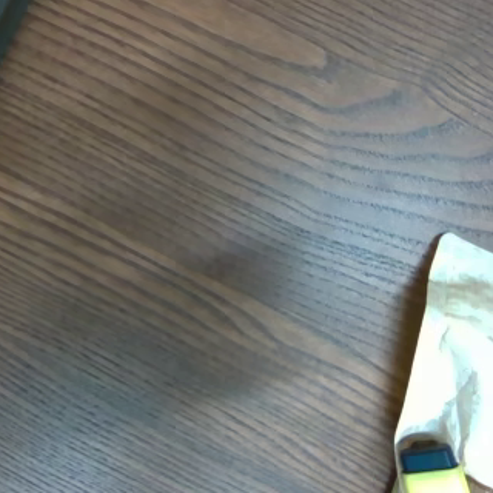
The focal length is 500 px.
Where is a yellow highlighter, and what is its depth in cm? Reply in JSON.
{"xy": [432, 455], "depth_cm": 21.2}
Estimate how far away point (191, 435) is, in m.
0.240
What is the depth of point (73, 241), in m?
0.239
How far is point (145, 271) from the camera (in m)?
0.239
